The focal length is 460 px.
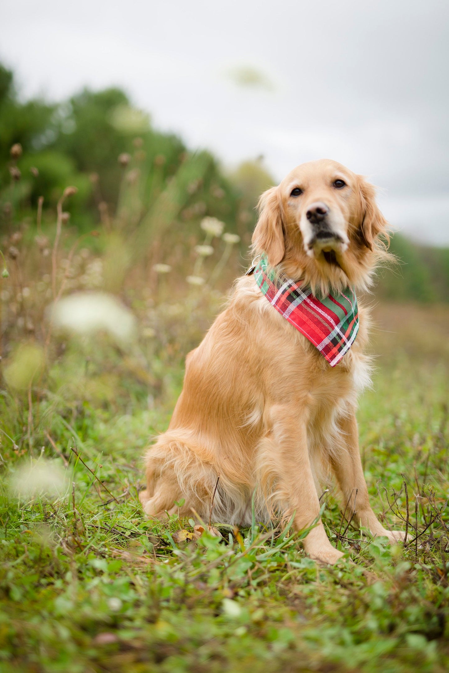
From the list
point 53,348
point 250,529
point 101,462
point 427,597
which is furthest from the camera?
point 53,348

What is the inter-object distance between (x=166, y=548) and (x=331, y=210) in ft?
5.14

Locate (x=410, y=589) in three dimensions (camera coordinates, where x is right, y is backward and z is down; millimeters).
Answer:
(598, -1481, 815)

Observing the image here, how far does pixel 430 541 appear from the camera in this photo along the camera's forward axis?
6.35 feet

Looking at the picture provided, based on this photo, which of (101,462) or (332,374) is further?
(101,462)

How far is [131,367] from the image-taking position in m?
4.00

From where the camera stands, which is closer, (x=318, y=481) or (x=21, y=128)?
(x=318, y=481)

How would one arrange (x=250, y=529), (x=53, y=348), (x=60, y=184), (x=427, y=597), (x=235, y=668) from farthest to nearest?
(x=60, y=184), (x=53, y=348), (x=250, y=529), (x=427, y=597), (x=235, y=668)

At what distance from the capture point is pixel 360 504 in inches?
87.0

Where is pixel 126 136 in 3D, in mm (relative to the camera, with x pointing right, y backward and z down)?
(-2311, -10867, -4728)

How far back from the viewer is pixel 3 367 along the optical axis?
117 inches

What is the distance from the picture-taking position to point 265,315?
7.00 feet

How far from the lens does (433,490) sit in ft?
7.75

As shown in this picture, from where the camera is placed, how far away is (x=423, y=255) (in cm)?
898

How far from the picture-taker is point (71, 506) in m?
2.23

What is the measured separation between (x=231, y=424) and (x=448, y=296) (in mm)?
8717

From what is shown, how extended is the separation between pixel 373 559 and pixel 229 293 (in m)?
1.50

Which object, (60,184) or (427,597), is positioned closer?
(427,597)

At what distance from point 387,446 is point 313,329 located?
1.54m

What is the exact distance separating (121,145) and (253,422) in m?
10.5

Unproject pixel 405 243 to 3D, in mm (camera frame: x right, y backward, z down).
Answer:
(3443, -8734, -1772)

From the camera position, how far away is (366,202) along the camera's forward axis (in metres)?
2.23

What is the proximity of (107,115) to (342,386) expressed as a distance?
11.1 m
